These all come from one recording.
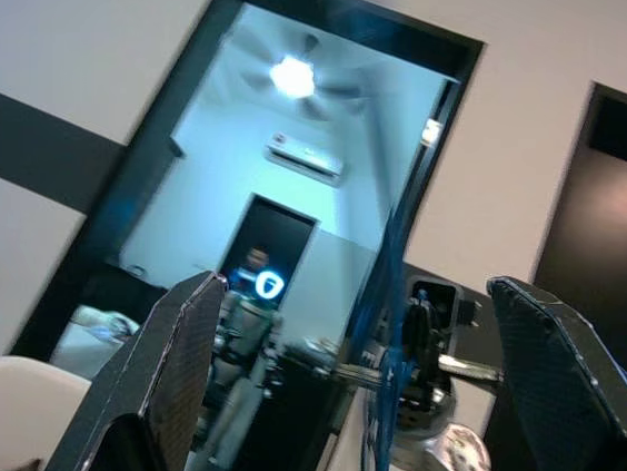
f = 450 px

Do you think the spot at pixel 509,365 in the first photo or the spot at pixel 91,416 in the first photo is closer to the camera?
The spot at pixel 91,416 in the first photo is closer to the camera.
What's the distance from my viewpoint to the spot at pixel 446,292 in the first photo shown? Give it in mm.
Somewhere near 371 millimetres.
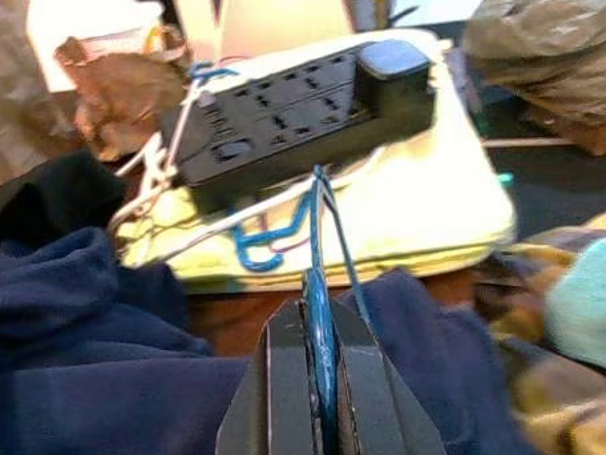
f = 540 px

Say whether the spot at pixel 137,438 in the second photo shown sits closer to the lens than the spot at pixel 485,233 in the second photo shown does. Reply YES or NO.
YES
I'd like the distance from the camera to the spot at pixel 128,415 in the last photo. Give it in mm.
174 millimetres from the camera.
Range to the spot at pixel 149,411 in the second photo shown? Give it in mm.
Close to 177 millimetres.
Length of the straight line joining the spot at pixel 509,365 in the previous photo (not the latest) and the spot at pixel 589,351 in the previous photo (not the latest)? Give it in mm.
It's about 24 millimetres.
